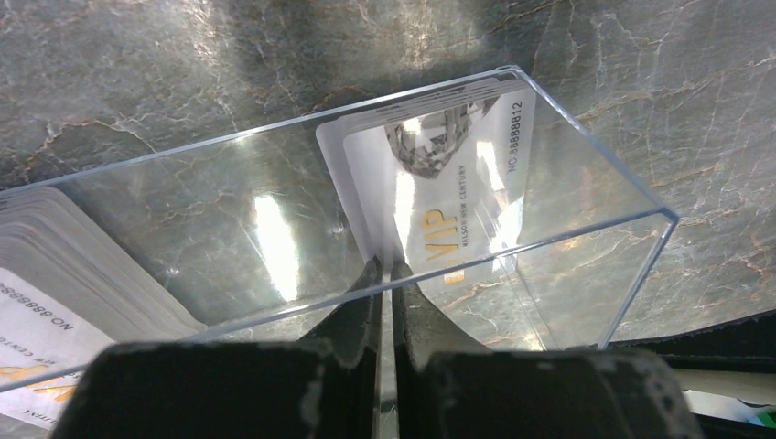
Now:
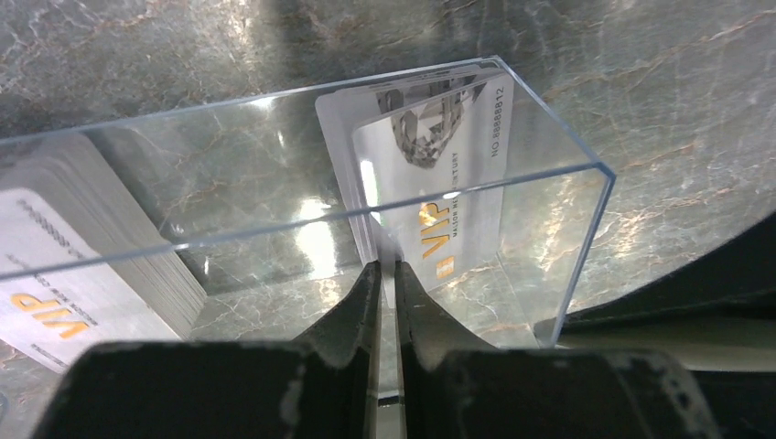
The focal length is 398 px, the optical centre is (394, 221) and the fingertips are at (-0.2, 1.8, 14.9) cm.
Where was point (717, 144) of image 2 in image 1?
[735, 167]
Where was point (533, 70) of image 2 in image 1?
[585, 86]
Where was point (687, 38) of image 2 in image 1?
[735, 62]
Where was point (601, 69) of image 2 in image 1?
[649, 89]
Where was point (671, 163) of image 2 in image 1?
[690, 184]
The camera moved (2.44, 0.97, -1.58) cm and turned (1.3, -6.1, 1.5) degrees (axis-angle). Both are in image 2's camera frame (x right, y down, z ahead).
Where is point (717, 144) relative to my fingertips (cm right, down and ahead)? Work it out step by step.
Same point in image 1: (735, 167)
Lens distortion: small
With the camera's turn undone = (735, 167) rotated by (-1.3, 6.1, -1.5) degrees = (813, 161)
Disparity in x = 813 - 717 = 96 px
Pixels from centre = 813 - 394 = 419 px
Depth = (focal length · move right - pixels from centre · move ahead) / disparity = (398 · 2.44 - 419 · (-1.58)) / 96 = (971.12 - (-662.02)) / 96 = 1633.14 / 96 = 17.0 cm
Right of the camera ≈ 14.0 cm
Down from the camera ≈ -3.4 cm
Offset = (right, down, depth) - fingertips = (14.0, -3.4, 17.0) - (-0.2, 1.8, 14.9) = (14.2, -5.2, 2.1) cm
Between the fingers? no
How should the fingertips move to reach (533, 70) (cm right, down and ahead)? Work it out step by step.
Same point in image 1: (585, 86)
Lens distortion: small
With the camera's turn undone = (585, 86) rotated by (-1.3, 6.1, -1.5) degrees = (635, 83)
Disparity in x = 635 - 533 = 102 px
Pixels from centre = 635 - 394 = 241 px
Depth = (focal length · move right - pixels from centre · move ahead) / disparity = (398 · 2.44 - 241 · (-1.58)) / 102 = (971.12 - (-380.78)) / 102 = 1351.9 / 102 = 13.3 cm
Right of the camera = (x - centre x) · depth / focal length = (533 - 394) · 13.3 / 398 = 4.6 cm
Down from the camera = (y - centre y) · depth / focal length = (70 - 221) · 13.3 / 398 = -5.0 cm
Offset = (right, down, depth) - fingertips = (4.6, -5.0, 13.3) - (-0.2, 1.8, 14.9) = (4.8, -6.8, -1.6) cm
Between the fingers? no
